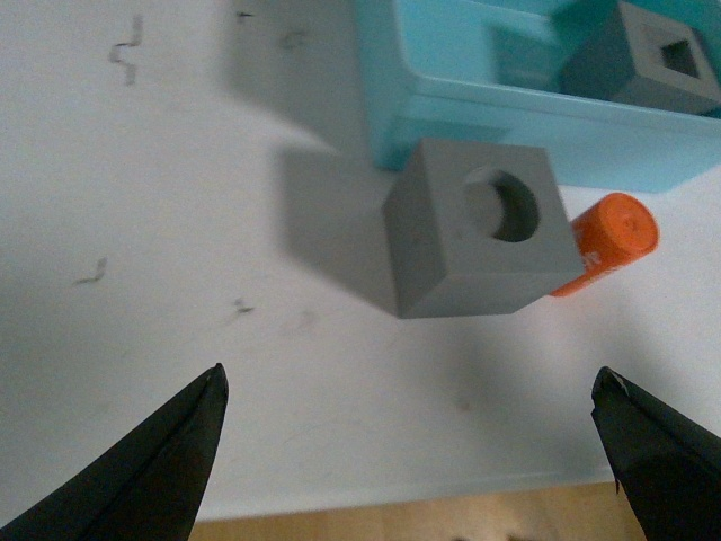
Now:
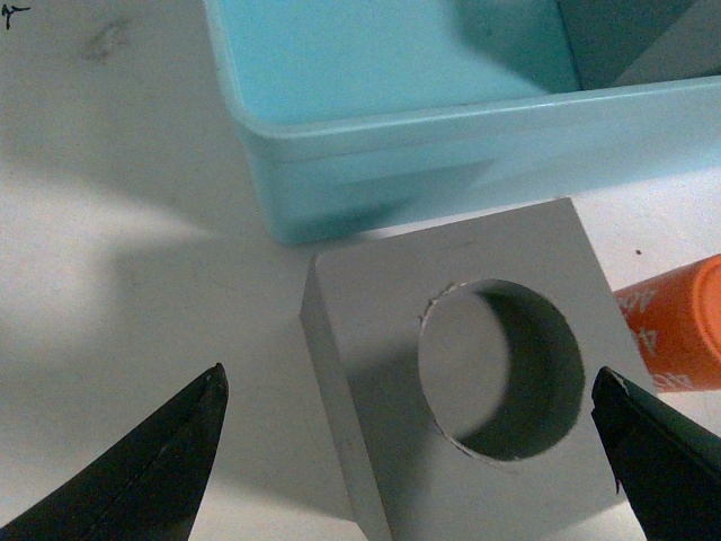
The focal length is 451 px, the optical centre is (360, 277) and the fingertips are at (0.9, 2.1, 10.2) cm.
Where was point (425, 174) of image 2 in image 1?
[473, 127]
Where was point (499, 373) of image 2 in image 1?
[499, 220]
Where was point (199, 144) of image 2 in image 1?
[338, 103]
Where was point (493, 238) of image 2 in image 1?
[504, 154]
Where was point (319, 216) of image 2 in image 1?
[410, 145]
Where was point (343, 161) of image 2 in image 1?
[439, 103]
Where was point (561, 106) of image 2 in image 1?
[554, 98]
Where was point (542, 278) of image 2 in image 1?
[525, 176]
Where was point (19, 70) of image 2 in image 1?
[244, 44]
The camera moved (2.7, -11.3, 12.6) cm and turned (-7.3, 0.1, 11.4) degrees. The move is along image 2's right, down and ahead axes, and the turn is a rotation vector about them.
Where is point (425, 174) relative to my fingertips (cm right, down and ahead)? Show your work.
Same point in image 1: (473, 127)
Lens distortion: small
Without the rotation = (473, 127) rotated by (7.3, -0.1, -11.4) degrees = (439, 39)
Shift in y = 39 - 174 = -135 px
Pixels from centre = 39 - 277 = -238 px
Depth = (focal length * move down - pixels from centre * move ahead) / shift = (451 * (-11.3) - (-238) * 12.6) / (-135) = (-5096.3 - (-2998.8)) / (-135) = -2097.5 / (-135) = 15.5 cm
Right of the camera = (x - centre x) * depth / focal length = (425 - 360) * 15.5 / 451 = 2.2 cm
Down from the camera = (y - centre y) * depth / focal length = (174 - 277) * 15.5 / 451 = -3.5 cm
From the fingertips = (right, down, depth) - fingertips = (2.2, -3.5, 15.5) - (0.9, 2.1, 10.2) = (1.3, -5.6, 5.3) cm
Would closing now pinch that exact spot? no
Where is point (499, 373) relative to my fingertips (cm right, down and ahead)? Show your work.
Same point in image 1: (499, 220)
Lens distortion: small
Without the rotation = (499, 220) rotated by (7.3, -0.1, -11.4) degrees = (482, 133)
Shift in y = 133 - 373 = -240 px
Pixels from centre = 133 - 277 = -144 px
Depth = (focal length * move down - pixels from centre * move ahead) / shift = (451 * (-11.3) - (-144) * 12.6) / (-240) = (-5096.3 - (-1814.4)) / (-240) = -3281.9 / (-240) = 13.7 cm
Right of the camera = (x - centre x) * depth / focal length = (499 - 360) * 13.7 / 451 = 4.2 cm
Down from the camera = (y - centre y) * depth / focal length = (373 - 277) * 13.7 / 451 = 2.9 cm
From the fingertips = (right, down, depth) - fingertips = (4.2, 2.9, 13.7) - (0.9, 2.1, 10.2) = (3.3, 0.8, 3.5) cm
Would closing now pinch that exact spot? no
